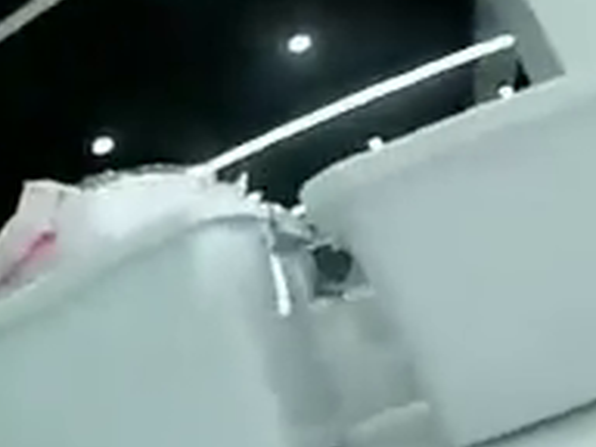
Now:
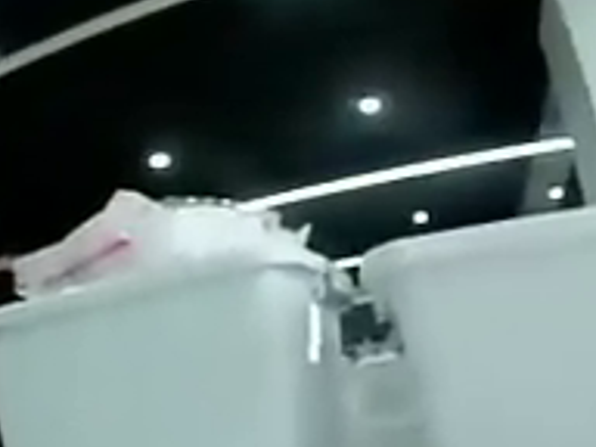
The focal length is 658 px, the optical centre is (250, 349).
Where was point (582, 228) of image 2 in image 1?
[535, 108]
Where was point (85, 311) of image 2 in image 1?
[28, 317]
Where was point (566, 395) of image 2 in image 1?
[560, 297]
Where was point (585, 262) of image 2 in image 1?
[546, 145]
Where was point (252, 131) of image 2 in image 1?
[188, 95]
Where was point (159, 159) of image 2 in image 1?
[103, 144]
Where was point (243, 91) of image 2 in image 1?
[170, 57]
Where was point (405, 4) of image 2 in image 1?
out of view
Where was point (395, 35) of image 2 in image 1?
out of view
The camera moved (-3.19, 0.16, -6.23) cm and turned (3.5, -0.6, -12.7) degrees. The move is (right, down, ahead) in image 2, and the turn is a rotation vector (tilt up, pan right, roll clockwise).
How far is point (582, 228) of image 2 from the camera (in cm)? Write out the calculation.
Match in image 1: (535, 108)
Lens distortion: too large to triangulate
Estimated depth ≈ 47.8 cm
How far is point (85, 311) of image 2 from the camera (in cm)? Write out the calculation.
Match in image 1: (28, 317)
Lens distortion: too large to triangulate
Estimated depth ≈ 68.4 cm
